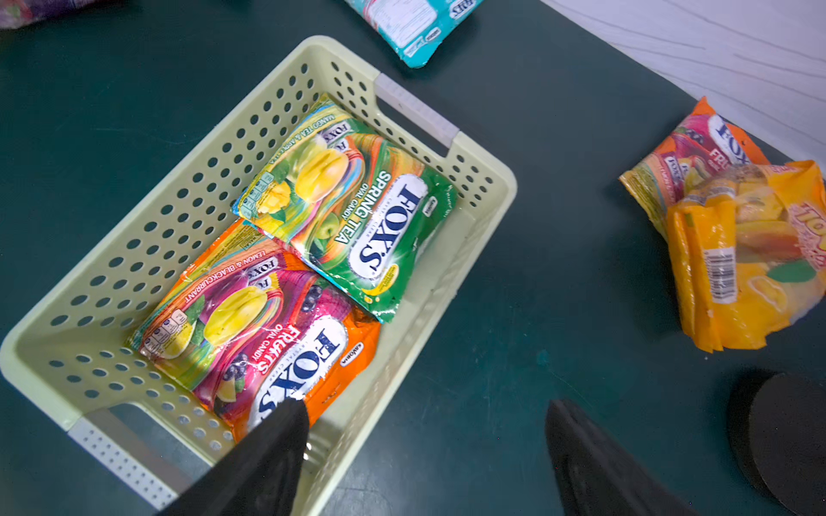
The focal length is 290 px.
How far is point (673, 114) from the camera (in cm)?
38.0
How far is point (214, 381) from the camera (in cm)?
23.2
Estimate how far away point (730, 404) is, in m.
0.303
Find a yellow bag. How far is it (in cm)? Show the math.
Pixel: (747, 224)
Edges: (743, 165), (755, 349)
Span in pixels = √((755 - 743)² + (349 - 165)²) = 184 px
Physical span ≈ 16.8 cm
Distance = focal length · physical span / span in pixels = 290 · 16.8 / 184 = 26.5 cm
